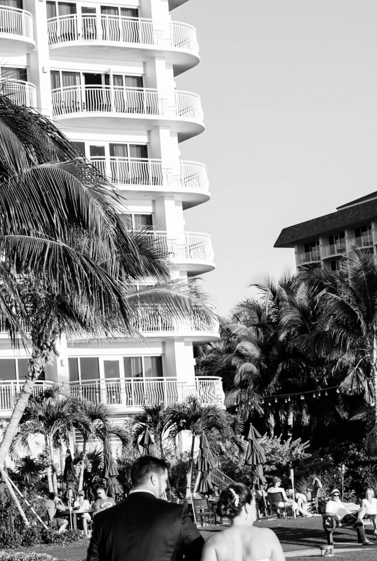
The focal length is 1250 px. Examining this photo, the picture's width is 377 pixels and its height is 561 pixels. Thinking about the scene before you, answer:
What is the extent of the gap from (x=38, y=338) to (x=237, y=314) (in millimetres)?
31761

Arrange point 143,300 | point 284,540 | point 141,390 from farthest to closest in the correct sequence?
point 141,390 → point 143,300 → point 284,540

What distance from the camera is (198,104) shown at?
48842mm

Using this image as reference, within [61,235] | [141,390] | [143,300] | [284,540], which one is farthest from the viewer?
[141,390]

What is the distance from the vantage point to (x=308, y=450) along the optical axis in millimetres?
47966

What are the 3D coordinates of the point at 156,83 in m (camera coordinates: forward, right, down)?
(47.92, -1.23, -7.54)

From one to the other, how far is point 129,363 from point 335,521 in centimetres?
2361

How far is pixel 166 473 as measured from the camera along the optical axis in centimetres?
712

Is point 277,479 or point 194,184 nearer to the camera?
point 277,479

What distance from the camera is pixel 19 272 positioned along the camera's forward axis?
21.0 meters

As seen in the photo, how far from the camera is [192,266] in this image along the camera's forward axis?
46.6m

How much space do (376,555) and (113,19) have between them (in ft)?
99.8

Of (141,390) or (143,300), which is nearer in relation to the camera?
(143,300)

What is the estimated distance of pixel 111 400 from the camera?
143ft

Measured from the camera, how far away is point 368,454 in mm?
41415

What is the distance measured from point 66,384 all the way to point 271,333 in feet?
51.6

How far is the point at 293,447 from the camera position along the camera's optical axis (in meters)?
35.8

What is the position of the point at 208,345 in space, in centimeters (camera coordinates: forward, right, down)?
(5745, 93, 299)

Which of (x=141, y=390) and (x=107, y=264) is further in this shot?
(x=141, y=390)

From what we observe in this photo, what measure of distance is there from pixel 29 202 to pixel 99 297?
94.3 inches

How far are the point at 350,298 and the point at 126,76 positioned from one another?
17.0m

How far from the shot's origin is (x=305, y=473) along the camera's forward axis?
3633 cm

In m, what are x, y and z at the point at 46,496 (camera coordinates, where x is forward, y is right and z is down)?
(32.28, -3.70, 5.62)
